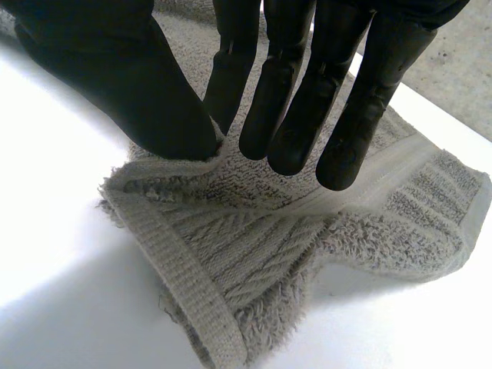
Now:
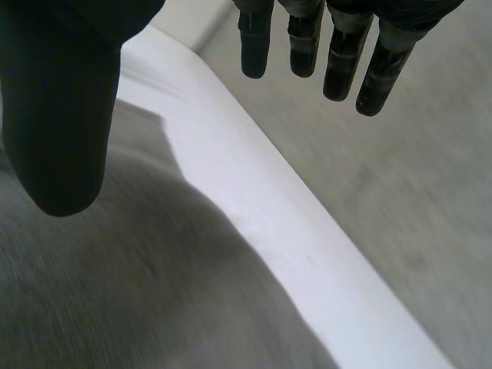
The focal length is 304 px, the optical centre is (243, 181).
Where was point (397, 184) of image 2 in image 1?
out of view
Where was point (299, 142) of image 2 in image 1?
out of view
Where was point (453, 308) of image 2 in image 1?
[483, 87]
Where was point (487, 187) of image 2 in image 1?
out of view
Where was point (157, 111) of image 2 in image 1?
out of view
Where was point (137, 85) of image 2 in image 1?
out of view
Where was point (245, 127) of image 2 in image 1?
out of view
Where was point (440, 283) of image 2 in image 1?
[467, 68]
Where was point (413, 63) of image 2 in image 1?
out of view
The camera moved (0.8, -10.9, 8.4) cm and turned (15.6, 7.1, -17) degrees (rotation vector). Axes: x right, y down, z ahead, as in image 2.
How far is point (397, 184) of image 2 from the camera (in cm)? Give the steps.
In image 1: out of view, so can't triangulate
Estimated depth ≈ 57.9 cm
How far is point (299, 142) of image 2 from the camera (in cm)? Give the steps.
In image 1: out of view, so can't triangulate
Estimated depth ≈ 69.8 cm
